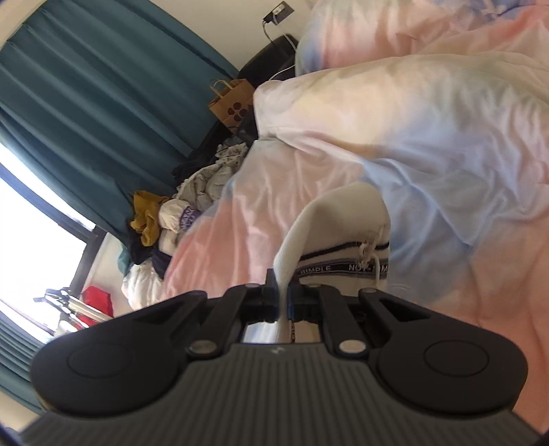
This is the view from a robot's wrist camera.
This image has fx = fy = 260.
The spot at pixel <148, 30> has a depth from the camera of 1.2 m.
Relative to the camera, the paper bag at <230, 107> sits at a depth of 1.4 m.
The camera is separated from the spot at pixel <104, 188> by 1.2 m.
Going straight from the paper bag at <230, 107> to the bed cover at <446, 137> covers 1.4 m.
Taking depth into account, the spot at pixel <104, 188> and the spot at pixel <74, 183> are 0.2 m apart.
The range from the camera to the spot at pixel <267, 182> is 0.5 m.
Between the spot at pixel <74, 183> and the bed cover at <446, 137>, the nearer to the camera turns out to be the bed cover at <446, 137>.
